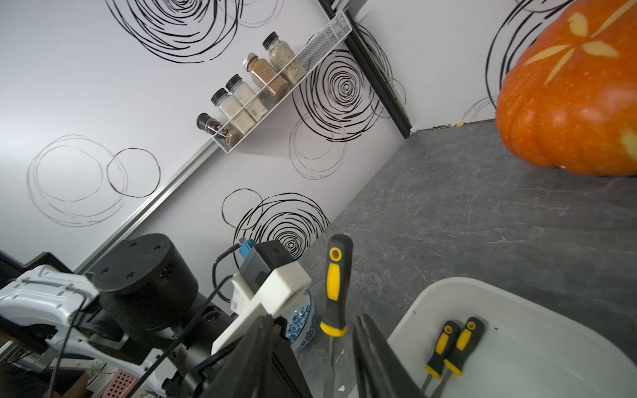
the black-and-yellow-handled file at (339,245) left or right of hand - Right.
forward reach from the jaw tips to the black-and-yellow-handled file at (339,245) - 5.2 centimeters.
